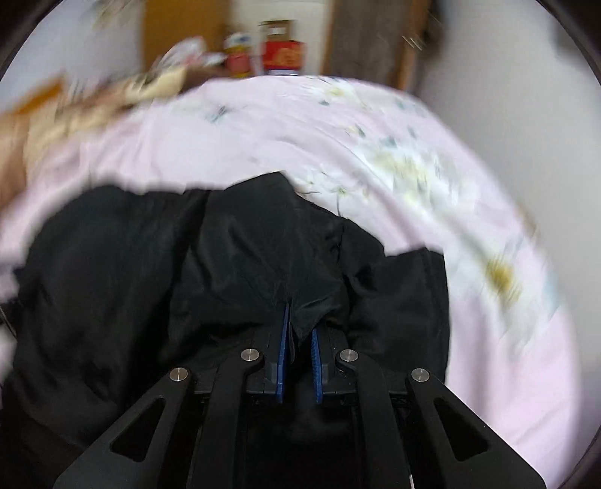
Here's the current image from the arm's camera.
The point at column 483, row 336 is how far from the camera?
It's 14.1 cm away.
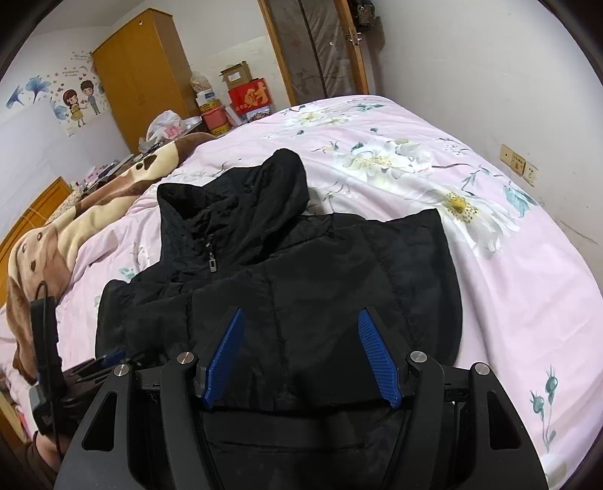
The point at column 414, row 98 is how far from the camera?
It's 137.1 cm away.
